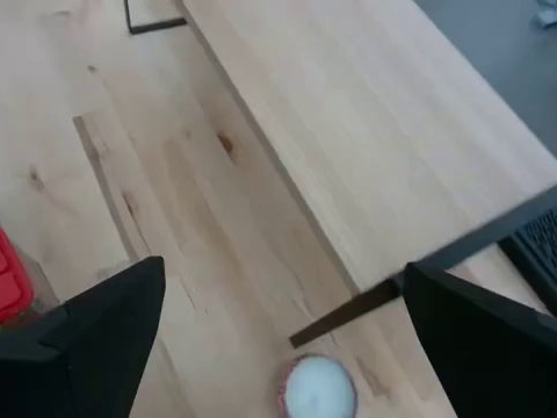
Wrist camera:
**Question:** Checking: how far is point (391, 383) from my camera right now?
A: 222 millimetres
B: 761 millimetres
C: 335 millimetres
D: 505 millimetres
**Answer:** C

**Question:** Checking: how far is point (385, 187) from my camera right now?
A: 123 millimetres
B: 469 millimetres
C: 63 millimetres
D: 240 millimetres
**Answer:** D

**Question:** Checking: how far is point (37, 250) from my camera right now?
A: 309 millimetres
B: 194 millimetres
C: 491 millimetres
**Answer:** A

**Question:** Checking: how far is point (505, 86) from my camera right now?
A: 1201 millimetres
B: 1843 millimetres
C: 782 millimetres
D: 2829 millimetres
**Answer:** B

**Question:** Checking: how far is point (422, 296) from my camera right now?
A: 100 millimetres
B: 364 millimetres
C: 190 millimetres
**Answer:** A

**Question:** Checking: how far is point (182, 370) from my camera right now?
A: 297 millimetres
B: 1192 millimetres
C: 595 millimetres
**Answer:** A

